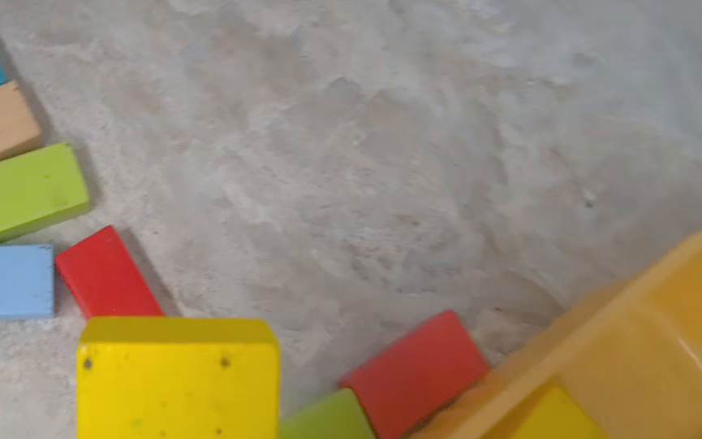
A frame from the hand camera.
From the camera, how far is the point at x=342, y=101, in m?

The point at x=342, y=101 is at a depth of 0.313 metres.

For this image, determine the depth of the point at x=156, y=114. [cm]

Looking through the camera, the point at x=156, y=114 is about 26.6 centimetres away.

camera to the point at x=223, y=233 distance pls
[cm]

The point at x=223, y=233 appears at a camera distance of 26.1 centimetres.

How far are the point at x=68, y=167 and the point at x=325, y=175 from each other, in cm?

The vector from the point at x=68, y=167 to the point at x=325, y=175 has a length of 13.1 centimetres.

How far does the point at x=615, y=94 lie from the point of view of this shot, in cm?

The distance from the camera to the point at x=615, y=94 is 38.6 centimetres.

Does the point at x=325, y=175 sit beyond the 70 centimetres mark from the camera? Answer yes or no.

no

